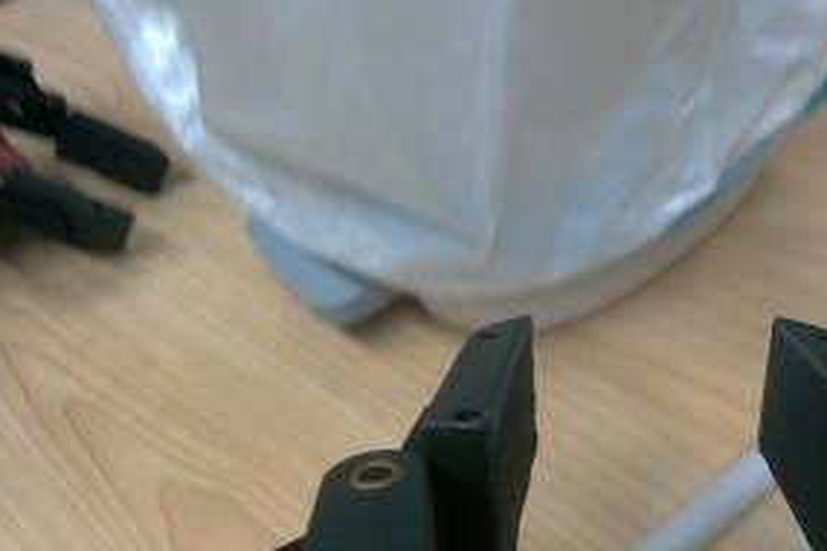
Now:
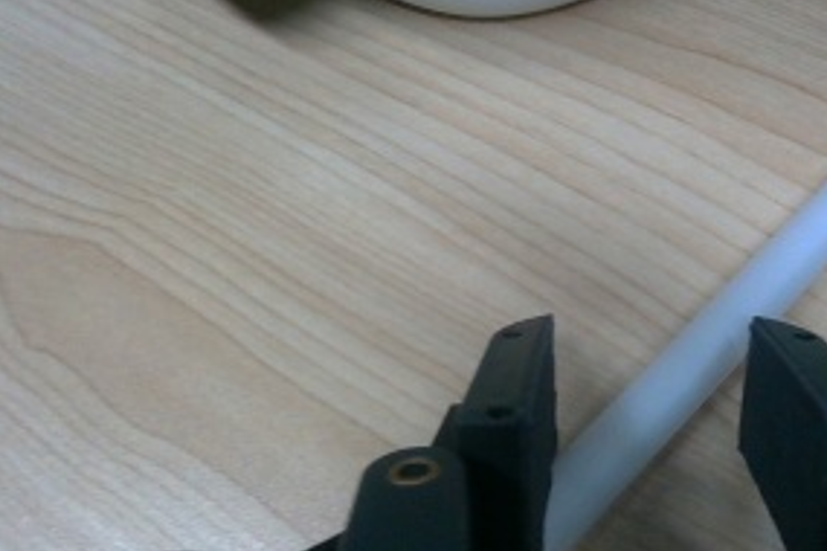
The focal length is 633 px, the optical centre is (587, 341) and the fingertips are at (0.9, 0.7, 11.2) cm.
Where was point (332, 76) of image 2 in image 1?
[395, 376]
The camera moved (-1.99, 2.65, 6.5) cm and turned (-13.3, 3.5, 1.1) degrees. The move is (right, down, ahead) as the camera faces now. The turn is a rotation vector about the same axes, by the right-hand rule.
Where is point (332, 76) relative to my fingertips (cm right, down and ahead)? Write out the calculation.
In image 1: (395, 376)
Lens distortion: small
Without the rotation = (395, 376) rotated by (13.3, -3.5, -1.1) degrees = (348, 231)
Disparity in y = 231 - 76 = 155 px
Pixels from centre = 231 - 341 = -110 px
Depth = (focal length * move down - pixels from centre * move ahead) / disparity = (633 * 2.65 - (-110) * 6.5) / 155 = (1677.45 - (-715)) / 155 = 2392.45 / 155 = 15.4 cm
Right of the camera = (x - centre x) * depth / focal length = (332 - 587) * 15.4 / 633 = -6.2 cm
Down from the camera = (y - centre y) * depth / focal length = (76 - 341) * 15.4 / 633 = -6.4 cm
From the fingertips = (right, down, depth) - fingertips = (-6.2, -6.4, 15.4) - (0.9, 0.7, 11.2) = (-7.1, -7.1, 4.2) cm
Would the fingertips close on that exact spot? no
